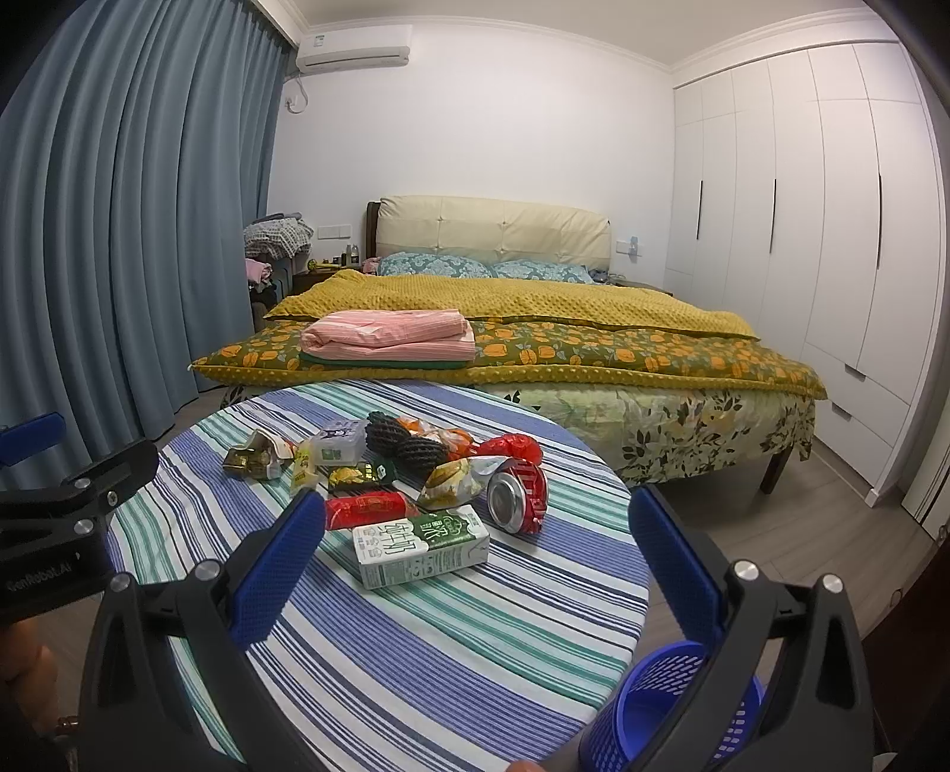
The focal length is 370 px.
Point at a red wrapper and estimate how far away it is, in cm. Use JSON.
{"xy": [371, 508], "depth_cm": 32.6}
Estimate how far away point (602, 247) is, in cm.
241.5
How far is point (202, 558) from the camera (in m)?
0.266
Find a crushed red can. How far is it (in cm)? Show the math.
Position in the image: (516, 494)
Edges: (486, 496), (547, 496)
Size in pixels = 547 - 486 = 61 px
Physical size: about 6.3 cm
Distance = focal length * physical size / size in pixels = 370 * 6.3 / 61 = 38.2 cm
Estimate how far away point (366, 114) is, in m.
1.990
